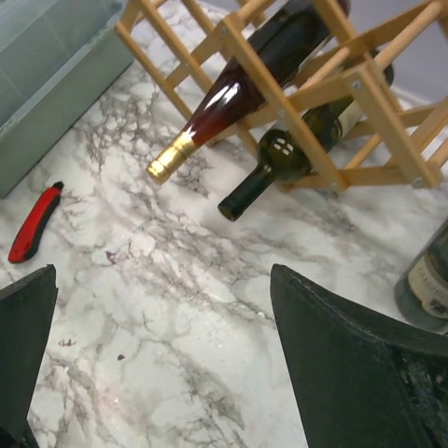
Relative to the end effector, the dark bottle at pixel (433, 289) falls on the right.
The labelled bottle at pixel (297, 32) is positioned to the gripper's right.
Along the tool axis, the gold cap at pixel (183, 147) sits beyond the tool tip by 0.265 m.
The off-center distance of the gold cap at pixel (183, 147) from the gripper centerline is 0.015 m right.
